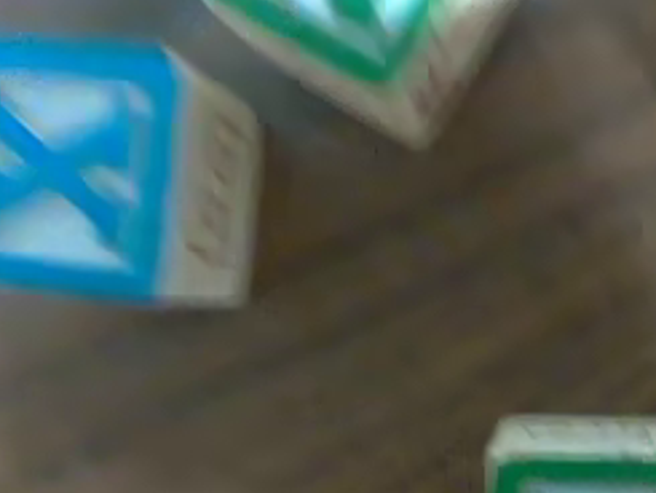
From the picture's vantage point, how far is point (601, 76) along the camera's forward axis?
127mm

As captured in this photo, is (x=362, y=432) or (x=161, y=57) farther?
(x=362, y=432)

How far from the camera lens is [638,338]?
0.405 feet

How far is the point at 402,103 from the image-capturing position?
0.111 metres

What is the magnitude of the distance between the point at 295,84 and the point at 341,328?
0.038 m

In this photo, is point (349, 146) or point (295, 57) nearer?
point (295, 57)

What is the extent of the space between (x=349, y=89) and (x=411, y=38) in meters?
0.012

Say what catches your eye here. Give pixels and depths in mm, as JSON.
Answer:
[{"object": "table", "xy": [416, 333], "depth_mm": 132}]

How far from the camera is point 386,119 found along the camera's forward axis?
120 millimetres

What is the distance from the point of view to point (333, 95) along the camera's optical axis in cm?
13.0

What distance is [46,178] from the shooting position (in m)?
0.113

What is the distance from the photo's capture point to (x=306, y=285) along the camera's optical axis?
0.136m

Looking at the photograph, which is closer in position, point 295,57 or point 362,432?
point 295,57

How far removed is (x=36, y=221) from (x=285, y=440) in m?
0.049

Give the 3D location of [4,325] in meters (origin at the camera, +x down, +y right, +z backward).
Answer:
(0.013, -0.050, -0.148)

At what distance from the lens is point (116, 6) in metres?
0.147

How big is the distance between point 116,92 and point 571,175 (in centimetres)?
6.4

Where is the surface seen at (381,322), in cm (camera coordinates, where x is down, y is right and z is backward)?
(1.2, 0.8, -13.3)
